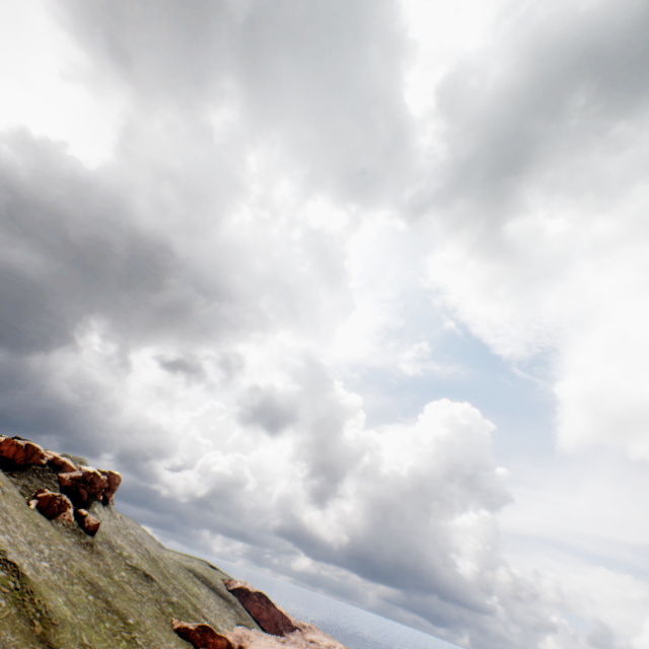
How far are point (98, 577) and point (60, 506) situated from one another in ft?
53.4

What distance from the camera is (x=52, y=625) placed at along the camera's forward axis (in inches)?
1305

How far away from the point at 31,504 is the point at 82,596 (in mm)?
22258

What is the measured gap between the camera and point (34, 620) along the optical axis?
105 ft

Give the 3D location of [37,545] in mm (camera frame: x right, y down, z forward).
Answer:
(-41805, 32073, 47188)

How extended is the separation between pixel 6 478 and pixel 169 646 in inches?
1706

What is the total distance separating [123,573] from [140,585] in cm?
420

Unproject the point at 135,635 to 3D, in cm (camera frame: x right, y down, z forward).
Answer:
(-2688, 4418, 4612)

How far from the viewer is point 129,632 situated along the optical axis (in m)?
45.7

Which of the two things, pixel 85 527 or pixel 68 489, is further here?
pixel 68 489

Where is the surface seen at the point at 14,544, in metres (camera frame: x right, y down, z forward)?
(-38.43, 27.23, 40.25)

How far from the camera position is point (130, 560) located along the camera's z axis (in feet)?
219

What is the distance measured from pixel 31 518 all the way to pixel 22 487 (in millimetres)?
11761

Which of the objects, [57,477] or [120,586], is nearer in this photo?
[120,586]

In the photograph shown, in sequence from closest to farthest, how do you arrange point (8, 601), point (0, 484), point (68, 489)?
point (8, 601) → point (0, 484) → point (68, 489)

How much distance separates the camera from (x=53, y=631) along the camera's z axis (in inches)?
1291

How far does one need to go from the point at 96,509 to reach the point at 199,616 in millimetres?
31710

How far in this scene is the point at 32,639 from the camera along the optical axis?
30.2 meters

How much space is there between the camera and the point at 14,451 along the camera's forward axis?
211ft

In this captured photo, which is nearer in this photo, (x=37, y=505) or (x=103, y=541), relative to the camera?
(x=37, y=505)

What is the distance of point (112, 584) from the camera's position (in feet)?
177

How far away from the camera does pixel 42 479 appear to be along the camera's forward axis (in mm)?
64125

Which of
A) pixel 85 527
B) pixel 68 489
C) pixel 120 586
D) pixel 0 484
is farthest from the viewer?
pixel 68 489
